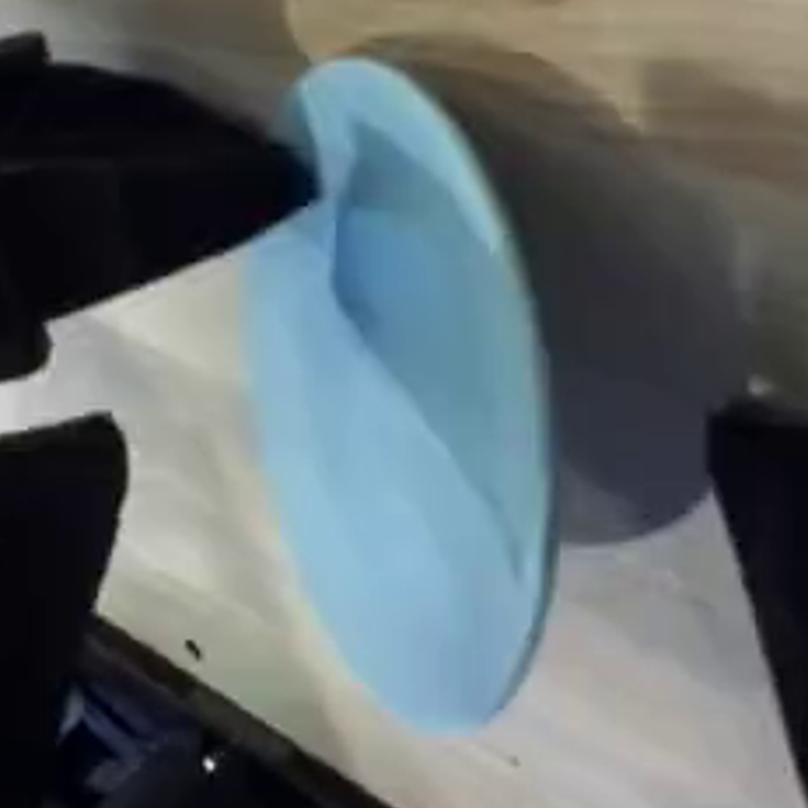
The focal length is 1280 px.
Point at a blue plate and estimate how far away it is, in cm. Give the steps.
Location: (386, 295)
Opposite edges: (339, 64), (463, 725)
Size in the image = sqrt((463 - 339)^2 + (725 - 64)^2) = 673 px
Real size: about 10.8 cm
Depth = focal length * real size / size in the image = 1280 * 10.8 / 673 = 20.5 cm
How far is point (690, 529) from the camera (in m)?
0.23
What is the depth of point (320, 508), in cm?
25.4
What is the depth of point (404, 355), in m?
0.21
